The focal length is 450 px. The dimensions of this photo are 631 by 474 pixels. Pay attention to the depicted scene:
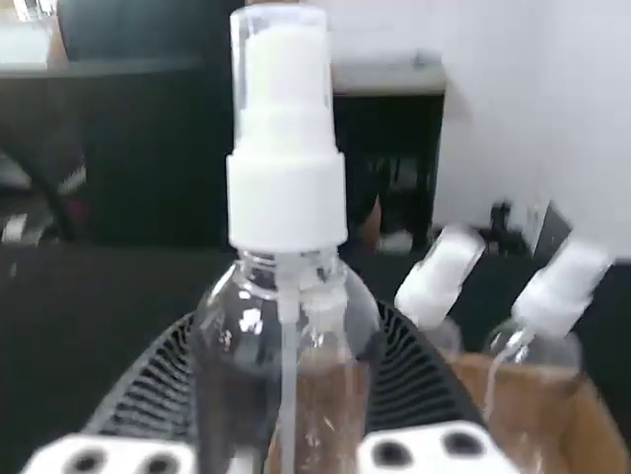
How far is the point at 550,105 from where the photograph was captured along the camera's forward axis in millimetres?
1258

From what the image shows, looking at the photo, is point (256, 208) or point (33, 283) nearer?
point (256, 208)

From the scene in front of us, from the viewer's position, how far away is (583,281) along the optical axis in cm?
16.8

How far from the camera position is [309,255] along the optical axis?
0.306 ft

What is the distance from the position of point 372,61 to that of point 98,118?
50.51 inches

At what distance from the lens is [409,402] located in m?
0.090

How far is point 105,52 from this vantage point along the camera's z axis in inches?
28.53

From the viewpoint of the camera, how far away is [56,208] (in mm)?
769

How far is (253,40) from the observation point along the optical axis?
3.39 inches

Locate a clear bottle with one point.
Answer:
(287, 327)

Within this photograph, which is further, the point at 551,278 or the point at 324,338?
the point at 551,278

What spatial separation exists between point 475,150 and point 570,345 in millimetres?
1544

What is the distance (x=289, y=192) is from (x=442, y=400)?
5.0 centimetres

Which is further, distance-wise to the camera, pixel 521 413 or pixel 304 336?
pixel 521 413

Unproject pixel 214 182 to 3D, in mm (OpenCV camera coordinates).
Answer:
(-143, -73, 675)

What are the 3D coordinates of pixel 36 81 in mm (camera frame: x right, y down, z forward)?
(-394, -216, 649)

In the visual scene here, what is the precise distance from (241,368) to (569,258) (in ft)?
0.441

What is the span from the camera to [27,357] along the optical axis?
1.091 feet
